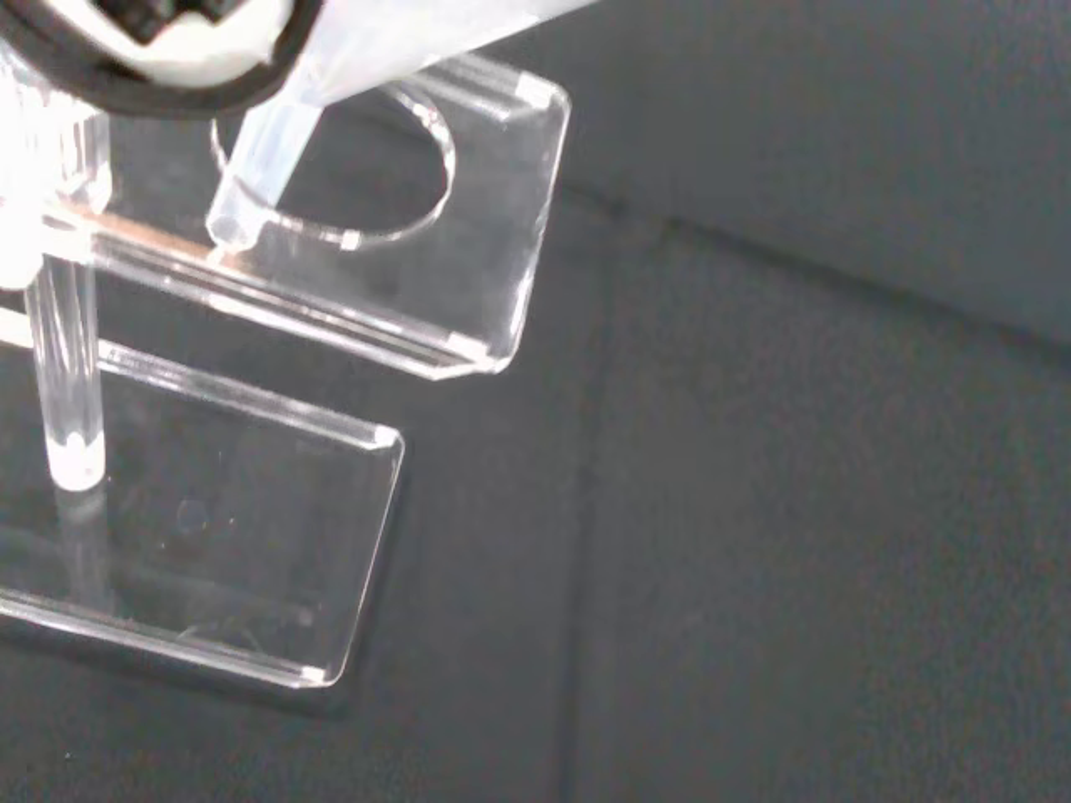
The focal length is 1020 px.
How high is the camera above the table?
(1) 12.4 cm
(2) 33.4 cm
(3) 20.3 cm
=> 2
